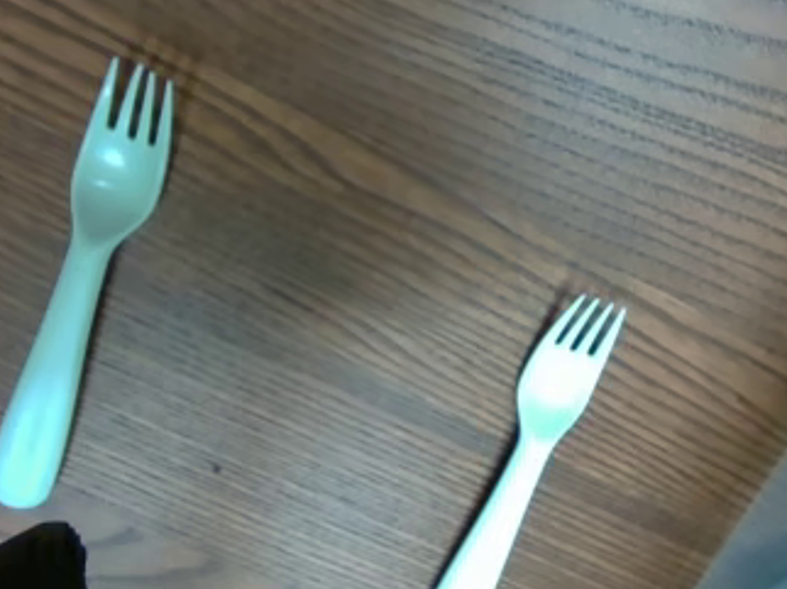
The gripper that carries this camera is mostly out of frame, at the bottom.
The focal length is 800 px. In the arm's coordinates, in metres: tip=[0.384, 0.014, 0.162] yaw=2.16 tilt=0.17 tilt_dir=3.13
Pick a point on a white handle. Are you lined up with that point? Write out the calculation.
White handle: at (32, 431)
Where the gripper would land: (426, 226)
Offset right in the picture ~ -0.130 m
Offset up in the picture ~ -0.066 m
Picture right, in the arm's axes = (cos(yaw), sin(yaw)) = (cos(2.16), sin(2.16)) = (-0.556, 0.831)
Picture up, in the arm's axes = (-sin(yaw), cos(yaw)) = (-0.831, -0.556)
Move = offset right * picture right + offset up * picture up = -0.130 * (-0.556, 0.831) + (-0.066) * (-0.831, -0.556) = (0.127, -0.071) m
Target = tip + move = (0.384, 0.014) + (0.127, -0.071) = (0.511, -0.057) m
Length of the move = sqrt(0.127**2 + (-0.071)**2) = 0.145 m
Lined up (within 0.02 m)? 0.145 >= 0.02, so no
